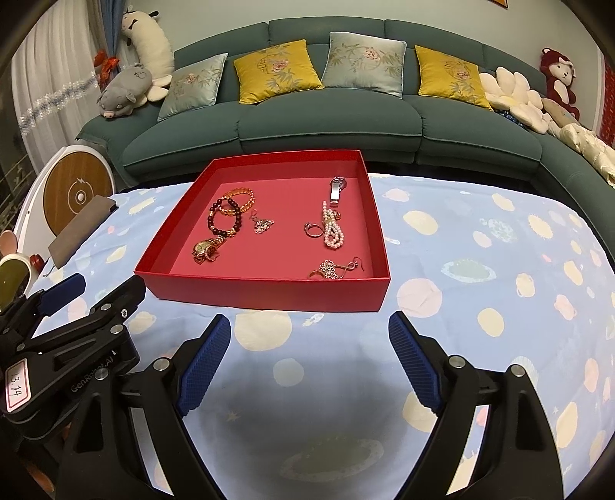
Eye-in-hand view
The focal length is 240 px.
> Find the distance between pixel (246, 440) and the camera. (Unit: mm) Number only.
131
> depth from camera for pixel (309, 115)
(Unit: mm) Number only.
763
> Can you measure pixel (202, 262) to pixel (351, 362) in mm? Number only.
196
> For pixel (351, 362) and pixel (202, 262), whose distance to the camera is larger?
pixel (202, 262)
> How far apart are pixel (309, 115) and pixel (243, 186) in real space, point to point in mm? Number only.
564
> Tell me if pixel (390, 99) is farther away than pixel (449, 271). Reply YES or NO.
YES
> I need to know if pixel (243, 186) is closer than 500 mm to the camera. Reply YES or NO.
YES
